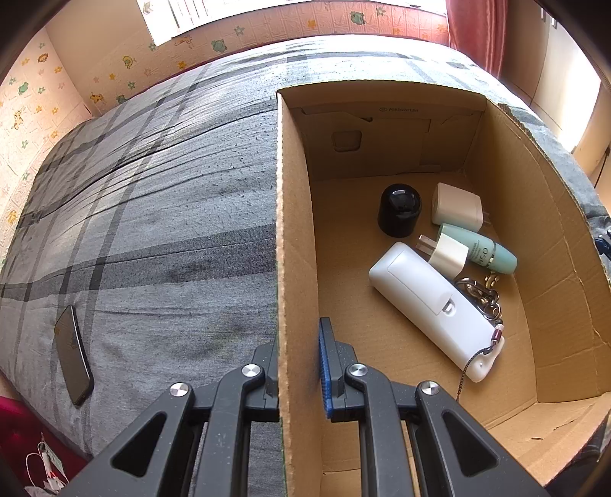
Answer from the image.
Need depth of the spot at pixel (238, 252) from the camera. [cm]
22.6 cm

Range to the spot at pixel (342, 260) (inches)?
8.0 in

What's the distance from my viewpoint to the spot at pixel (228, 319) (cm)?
19.6 cm

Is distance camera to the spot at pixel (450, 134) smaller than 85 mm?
no

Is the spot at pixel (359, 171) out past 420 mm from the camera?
no

